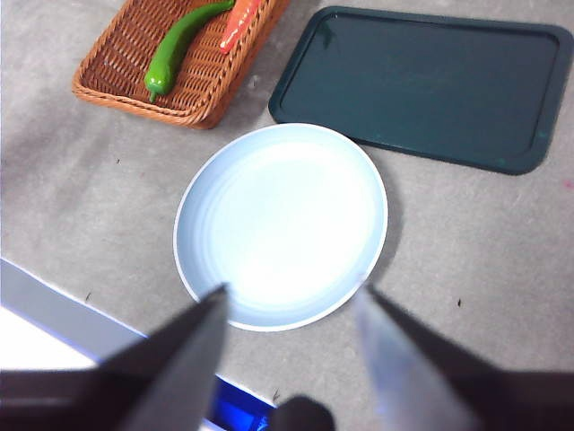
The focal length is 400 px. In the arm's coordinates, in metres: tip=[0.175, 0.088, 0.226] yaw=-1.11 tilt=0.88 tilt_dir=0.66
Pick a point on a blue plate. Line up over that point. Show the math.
Blue plate: at (280, 223)
Spot straight below the gripper: (358, 382)
Gap right in the image ≈ -0.064 m
Gap up in the image ≈ 0.141 m
Image right, in the arm's axes = (cos(yaw), sin(yaw)) = (cos(-1.11), sin(-1.11)) = (0.445, -0.896)
Image up, in the arm's axes = (-sin(yaw), cos(yaw)) = (0.896, 0.445)
Move = gap right × image right + gap up × image up = -0.064 × (0.445, -0.896) + 0.141 × (0.896, 0.445) = (0.098, 0.120) m
Goal = tip + move = (0.175, 0.088) + (0.098, 0.120) = (0.273, 0.208) m
Length of the move = √(0.098² + 0.120²) = 0.155 m
Lined up before moving (within 0.02 m)? 0.155 ≥ 0.02, so no
